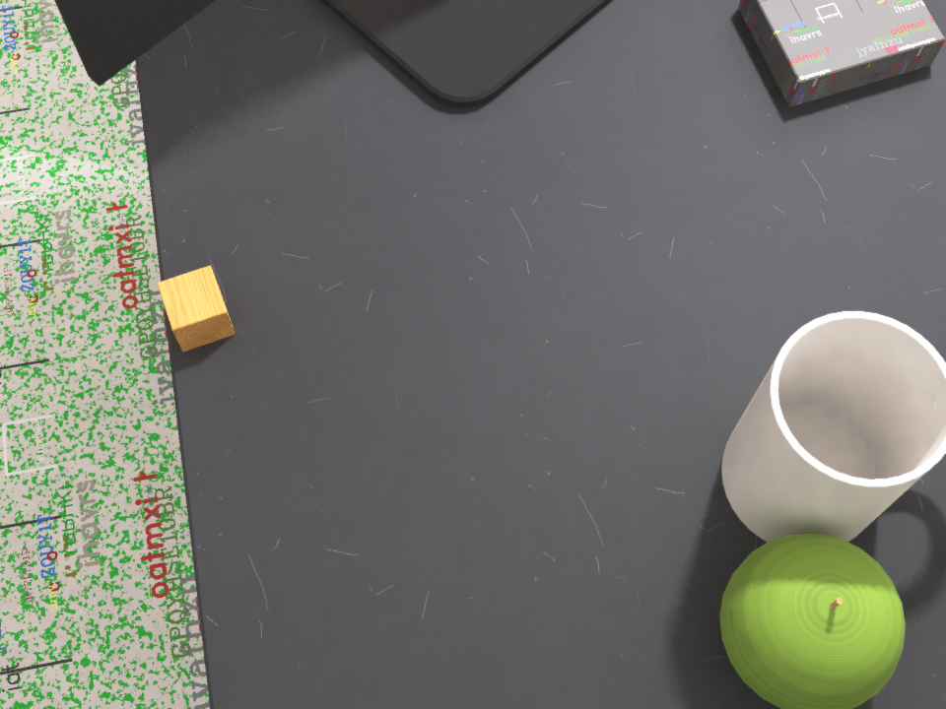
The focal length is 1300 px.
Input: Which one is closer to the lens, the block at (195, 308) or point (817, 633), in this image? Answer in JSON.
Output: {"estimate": "point (817, 633)"}
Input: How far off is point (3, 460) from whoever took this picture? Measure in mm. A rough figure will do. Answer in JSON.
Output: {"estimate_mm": 1391}
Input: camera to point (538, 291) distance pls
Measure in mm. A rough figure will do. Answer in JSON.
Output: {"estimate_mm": 686}
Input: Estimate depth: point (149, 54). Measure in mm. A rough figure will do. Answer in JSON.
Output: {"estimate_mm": 741}
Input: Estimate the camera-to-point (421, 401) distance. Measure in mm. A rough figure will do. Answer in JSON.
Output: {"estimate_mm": 661}
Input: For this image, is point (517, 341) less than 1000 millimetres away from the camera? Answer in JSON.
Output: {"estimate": true}
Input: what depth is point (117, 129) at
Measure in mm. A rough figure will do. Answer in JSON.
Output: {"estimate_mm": 1551}
